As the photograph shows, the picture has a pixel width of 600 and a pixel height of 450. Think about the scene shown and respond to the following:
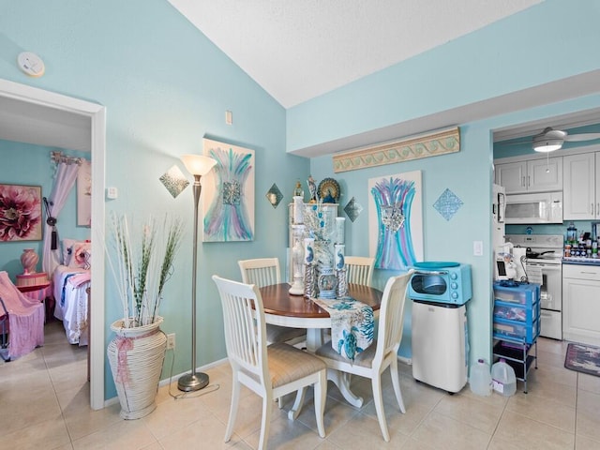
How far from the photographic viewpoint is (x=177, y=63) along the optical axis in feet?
8.41

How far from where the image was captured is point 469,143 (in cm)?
252

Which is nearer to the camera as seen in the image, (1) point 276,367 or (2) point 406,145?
(1) point 276,367

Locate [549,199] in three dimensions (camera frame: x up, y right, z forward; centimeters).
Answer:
(32, 308, 367)

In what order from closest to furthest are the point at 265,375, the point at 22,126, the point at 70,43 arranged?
the point at 265,375
the point at 70,43
the point at 22,126

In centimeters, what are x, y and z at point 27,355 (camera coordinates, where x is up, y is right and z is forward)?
(-131, -273, 299)

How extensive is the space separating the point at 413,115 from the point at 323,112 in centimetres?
101

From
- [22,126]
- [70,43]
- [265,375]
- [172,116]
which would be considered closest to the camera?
[265,375]

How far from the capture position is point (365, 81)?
9.02 ft

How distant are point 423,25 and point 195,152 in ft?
6.75

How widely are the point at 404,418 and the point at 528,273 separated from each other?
8.68 feet

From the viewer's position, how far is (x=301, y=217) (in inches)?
86.9

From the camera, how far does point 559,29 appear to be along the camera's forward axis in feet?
5.89

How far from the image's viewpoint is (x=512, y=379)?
7.47 feet

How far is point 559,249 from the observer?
3.77 metres

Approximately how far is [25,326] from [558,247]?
6.14 m

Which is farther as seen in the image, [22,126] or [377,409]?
[22,126]

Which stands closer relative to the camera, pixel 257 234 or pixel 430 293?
pixel 430 293

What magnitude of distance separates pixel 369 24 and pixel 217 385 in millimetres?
3092

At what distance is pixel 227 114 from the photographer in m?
2.94

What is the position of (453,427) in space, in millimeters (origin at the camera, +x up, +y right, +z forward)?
(-1300, 981, 1907)

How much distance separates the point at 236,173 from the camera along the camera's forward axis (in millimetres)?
2955

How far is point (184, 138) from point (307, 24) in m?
1.38
